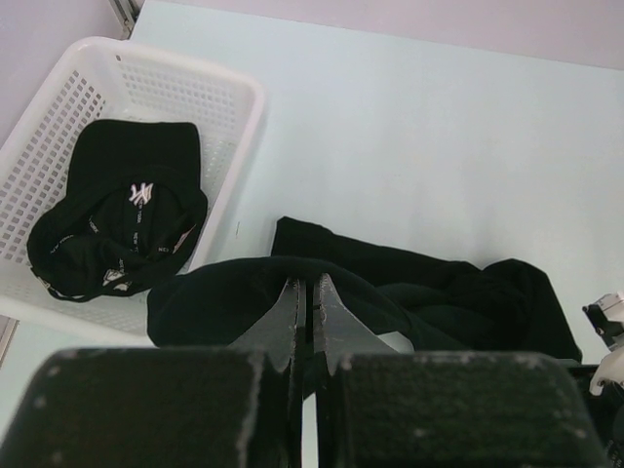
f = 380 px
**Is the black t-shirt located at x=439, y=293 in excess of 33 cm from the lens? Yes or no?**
Yes

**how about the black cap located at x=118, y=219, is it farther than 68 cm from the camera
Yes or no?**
No

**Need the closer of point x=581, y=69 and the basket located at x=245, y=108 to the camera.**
The basket located at x=245, y=108

